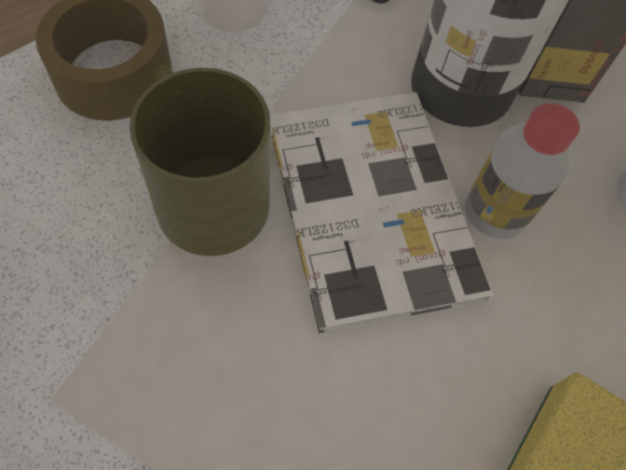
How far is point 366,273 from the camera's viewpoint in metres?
0.454

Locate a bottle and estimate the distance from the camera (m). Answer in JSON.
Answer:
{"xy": [523, 172], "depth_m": 0.417}

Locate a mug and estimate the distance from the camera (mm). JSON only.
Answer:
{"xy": [204, 144], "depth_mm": 482}

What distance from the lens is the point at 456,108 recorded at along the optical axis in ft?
1.689

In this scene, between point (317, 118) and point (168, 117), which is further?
point (317, 118)

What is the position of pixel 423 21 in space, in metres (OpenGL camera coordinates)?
(0.100, 0.194, -0.584)

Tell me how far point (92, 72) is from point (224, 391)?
0.854ft

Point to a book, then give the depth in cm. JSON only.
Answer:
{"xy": [374, 213], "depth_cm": 47.6}

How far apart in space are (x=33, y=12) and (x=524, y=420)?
1.680 metres

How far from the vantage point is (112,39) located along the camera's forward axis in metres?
0.554

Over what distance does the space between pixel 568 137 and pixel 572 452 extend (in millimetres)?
187

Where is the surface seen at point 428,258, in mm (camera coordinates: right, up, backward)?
(82, -17, -462)

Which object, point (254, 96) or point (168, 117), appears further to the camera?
point (168, 117)

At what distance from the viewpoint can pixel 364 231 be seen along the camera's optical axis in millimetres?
469

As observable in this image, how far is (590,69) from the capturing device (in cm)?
51.6

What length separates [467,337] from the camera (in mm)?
450

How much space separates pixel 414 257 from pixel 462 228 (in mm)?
45

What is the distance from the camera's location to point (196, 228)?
42.5 cm

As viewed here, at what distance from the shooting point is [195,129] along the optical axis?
46.3 centimetres
